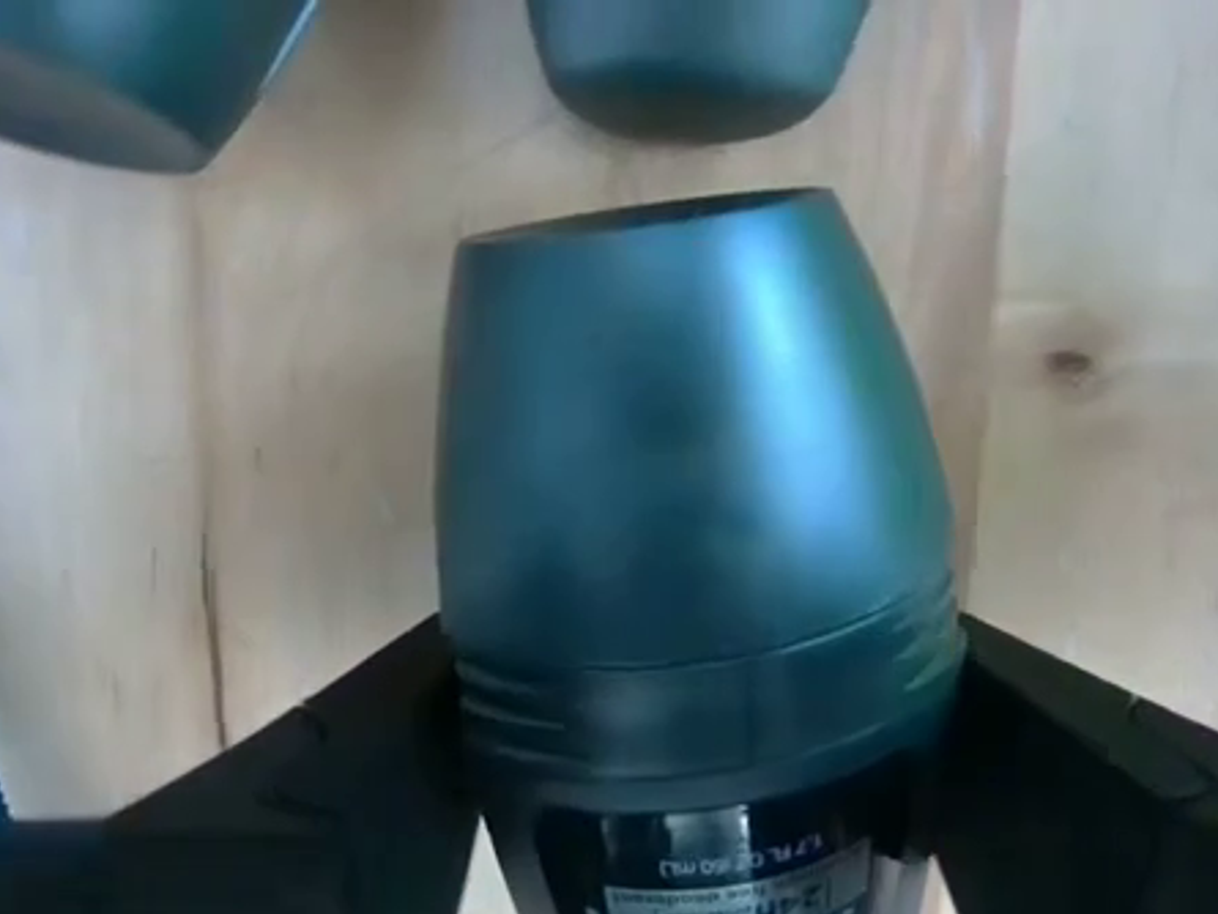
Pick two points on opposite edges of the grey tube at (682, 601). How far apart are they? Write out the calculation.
Real size: about 4.5 cm
Edges: (445, 628), (954, 572)
Size in pixels = sqrt((954 - 445)^2 + (628 - 572)^2) = 512 px
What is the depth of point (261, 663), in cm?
10.9
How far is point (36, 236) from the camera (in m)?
0.098
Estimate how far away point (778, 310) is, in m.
0.069
